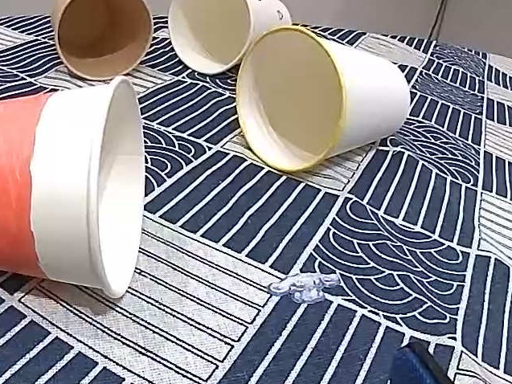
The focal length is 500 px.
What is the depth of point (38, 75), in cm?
33.7
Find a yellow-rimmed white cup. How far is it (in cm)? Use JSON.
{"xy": [312, 99], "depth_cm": 24.3}
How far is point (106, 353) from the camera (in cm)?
15.7
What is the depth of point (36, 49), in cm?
38.5
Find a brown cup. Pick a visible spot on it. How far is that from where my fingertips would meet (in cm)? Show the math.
Where the fingertips would meet: at (187, 337), depth ~ 13.1 cm
Brown cup: at (102, 23), depth ~ 34.7 cm
Forward = object depth - fingertip depth = 34.7 - 13.1 = 21.6 cm
Right of the fingertips ~ -6.3 cm
Down from the fingertips ~ -17.2 cm
Straight-line distance = sqrt(forward**2 + right**2 + down**2) = sqrt(21.6**2 + (-6.3)**2 + (-17.2)**2) = 28.3 cm
